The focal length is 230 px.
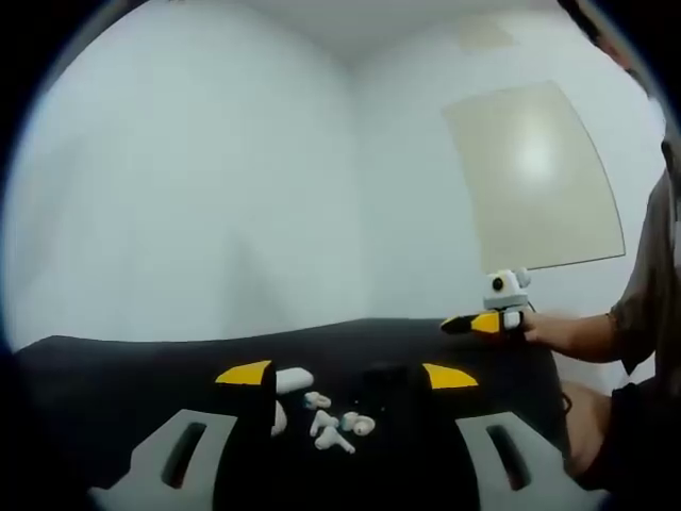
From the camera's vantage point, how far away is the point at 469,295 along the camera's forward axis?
0.72m

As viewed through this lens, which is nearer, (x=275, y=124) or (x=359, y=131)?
(x=275, y=124)

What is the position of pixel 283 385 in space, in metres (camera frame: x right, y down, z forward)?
(-0.079, 0.149, 0.233)

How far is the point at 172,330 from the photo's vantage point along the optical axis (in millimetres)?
438

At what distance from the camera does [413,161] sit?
2.903ft

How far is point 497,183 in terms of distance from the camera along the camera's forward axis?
65.4cm

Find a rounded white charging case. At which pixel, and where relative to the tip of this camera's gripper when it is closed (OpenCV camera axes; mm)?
(293,378), offset (-68, 97, 126)

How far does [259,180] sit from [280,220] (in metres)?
0.16

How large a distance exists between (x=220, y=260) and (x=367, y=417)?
0.57 metres

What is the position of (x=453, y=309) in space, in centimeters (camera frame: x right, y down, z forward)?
(38.4, 17.5, 75.3)

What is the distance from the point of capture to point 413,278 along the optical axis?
87.2cm

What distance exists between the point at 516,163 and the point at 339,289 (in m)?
0.86

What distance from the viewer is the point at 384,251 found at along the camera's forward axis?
964 millimetres

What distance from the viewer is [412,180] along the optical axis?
890mm

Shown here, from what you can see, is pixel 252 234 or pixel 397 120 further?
pixel 397 120

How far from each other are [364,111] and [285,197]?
77.3 centimetres

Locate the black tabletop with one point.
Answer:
(128, 367)

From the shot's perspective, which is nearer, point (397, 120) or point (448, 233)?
point (448, 233)

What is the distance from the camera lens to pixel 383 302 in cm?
95.4
